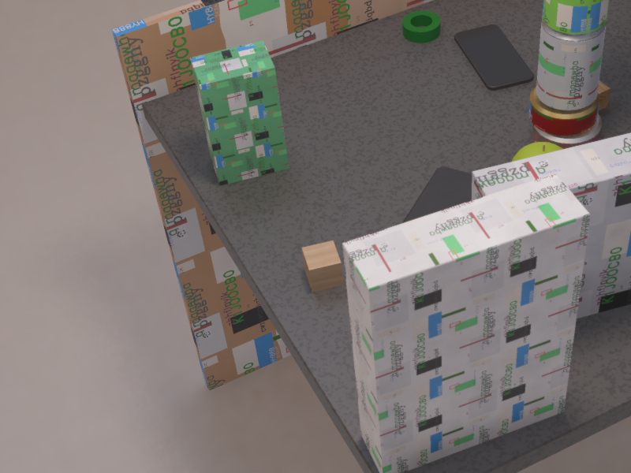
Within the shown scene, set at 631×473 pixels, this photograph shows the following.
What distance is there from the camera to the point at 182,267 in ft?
5.704

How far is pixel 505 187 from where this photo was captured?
1015 mm

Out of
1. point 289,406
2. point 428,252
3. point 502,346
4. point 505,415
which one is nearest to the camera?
point 428,252

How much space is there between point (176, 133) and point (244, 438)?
67.5cm

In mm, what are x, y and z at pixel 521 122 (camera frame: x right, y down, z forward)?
(272, -150, 1392)

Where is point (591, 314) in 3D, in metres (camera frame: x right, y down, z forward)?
(0.301, 0.085, 1.151)

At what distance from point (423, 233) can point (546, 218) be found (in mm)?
102

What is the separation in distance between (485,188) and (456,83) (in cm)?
47.7

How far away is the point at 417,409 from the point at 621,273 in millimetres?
297

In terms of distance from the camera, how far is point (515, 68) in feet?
4.799

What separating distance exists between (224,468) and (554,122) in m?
0.897

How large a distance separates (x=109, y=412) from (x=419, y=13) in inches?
36.73

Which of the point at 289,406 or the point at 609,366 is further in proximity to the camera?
the point at 289,406

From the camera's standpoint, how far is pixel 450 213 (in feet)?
2.904

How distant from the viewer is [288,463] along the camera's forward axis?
6.042 ft

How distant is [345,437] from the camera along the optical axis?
3.567 feet

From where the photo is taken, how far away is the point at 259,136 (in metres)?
1.318

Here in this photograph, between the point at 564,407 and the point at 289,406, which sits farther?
the point at 289,406

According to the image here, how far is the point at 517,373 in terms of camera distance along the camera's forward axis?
98.9 centimetres

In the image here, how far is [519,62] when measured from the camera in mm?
1471

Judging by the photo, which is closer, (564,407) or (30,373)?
(564,407)

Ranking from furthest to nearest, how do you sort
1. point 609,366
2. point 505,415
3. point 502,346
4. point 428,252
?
point 609,366, point 505,415, point 502,346, point 428,252

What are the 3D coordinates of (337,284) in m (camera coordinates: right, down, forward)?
(0.025, 0.056, 1.213)
